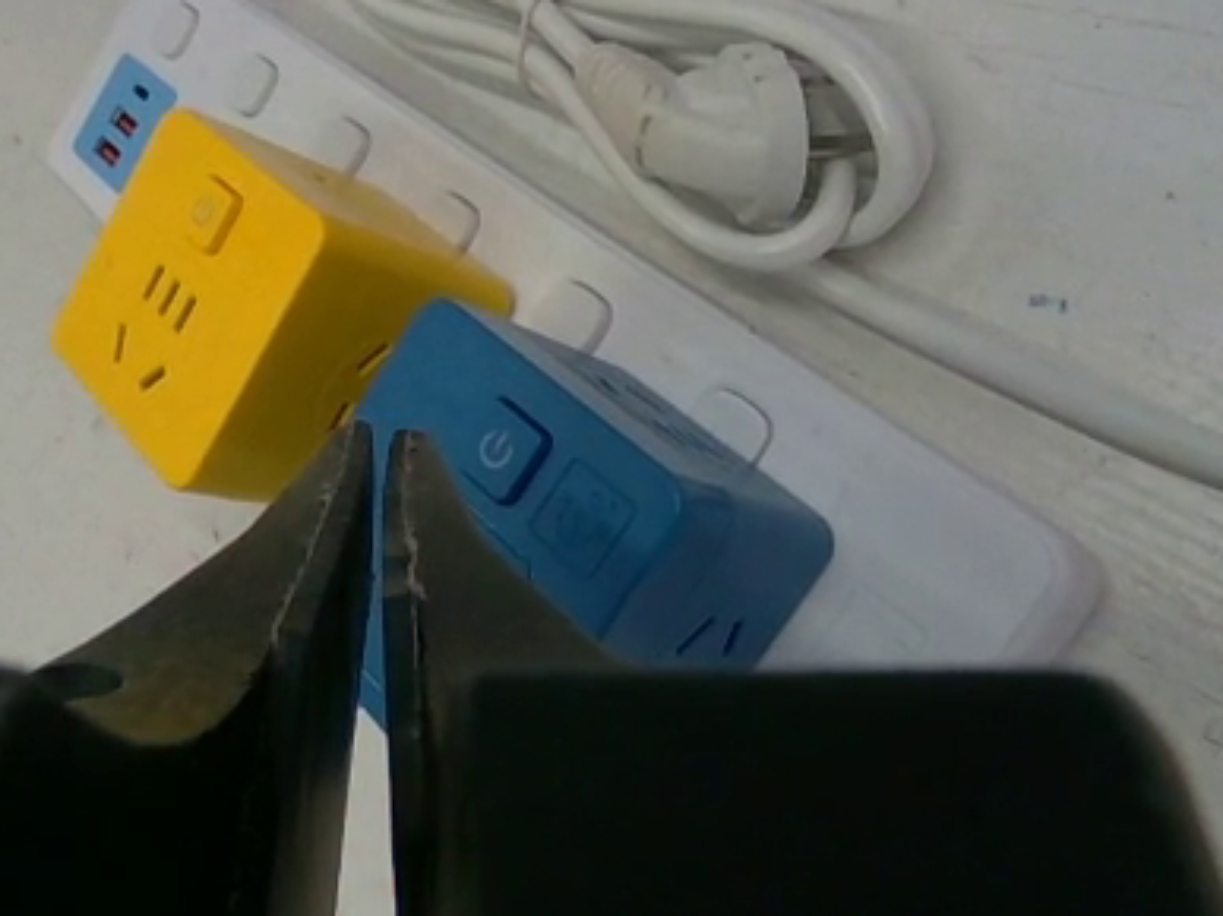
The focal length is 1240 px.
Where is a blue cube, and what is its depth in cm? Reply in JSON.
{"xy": [636, 525], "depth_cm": 17.0}
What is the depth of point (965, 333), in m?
0.232
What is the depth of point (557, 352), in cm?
21.1
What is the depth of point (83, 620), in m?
0.368
